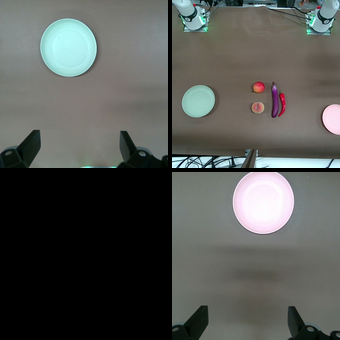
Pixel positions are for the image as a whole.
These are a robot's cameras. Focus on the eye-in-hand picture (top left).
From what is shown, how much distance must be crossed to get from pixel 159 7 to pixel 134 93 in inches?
14.05

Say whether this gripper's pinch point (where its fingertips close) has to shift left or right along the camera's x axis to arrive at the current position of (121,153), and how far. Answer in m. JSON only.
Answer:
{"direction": "right", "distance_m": 0.042}

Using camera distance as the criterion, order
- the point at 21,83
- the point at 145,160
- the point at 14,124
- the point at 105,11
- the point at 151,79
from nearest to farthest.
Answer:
the point at 145,160 → the point at 105,11 → the point at 151,79 → the point at 21,83 → the point at 14,124

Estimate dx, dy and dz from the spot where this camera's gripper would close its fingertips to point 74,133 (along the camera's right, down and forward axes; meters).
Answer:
(-0.043, 0.176, 0.483)

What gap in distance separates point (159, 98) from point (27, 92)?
59.4 centimetres

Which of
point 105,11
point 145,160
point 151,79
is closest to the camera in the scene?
point 145,160

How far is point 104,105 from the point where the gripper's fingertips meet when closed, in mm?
457

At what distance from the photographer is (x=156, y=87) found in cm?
57.7

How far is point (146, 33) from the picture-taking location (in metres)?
0.54

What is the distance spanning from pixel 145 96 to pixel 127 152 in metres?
0.53

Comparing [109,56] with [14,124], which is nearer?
[109,56]

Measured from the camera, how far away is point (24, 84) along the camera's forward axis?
2.019ft

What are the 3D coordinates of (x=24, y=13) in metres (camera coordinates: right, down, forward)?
(-0.242, -0.284, 0.556)

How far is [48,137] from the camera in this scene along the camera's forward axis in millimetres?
660

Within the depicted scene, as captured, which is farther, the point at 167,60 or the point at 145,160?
the point at 167,60

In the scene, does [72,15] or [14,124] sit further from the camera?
[14,124]

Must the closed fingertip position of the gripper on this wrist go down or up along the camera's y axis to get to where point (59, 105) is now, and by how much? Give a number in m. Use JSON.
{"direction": "down", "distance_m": 0.038}

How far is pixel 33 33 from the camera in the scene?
56.9 centimetres

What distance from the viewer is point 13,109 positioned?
0.64m

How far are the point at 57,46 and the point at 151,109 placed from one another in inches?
19.55

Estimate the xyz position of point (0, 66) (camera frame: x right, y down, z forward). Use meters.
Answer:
(-0.365, -0.076, 0.606)

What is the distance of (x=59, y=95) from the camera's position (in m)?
0.61

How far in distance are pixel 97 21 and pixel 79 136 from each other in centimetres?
51.8

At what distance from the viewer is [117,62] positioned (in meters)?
0.57

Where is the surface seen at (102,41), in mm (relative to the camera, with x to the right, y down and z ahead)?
(78, -175, 556)

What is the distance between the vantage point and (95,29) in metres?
0.55

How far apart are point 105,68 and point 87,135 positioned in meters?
0.33
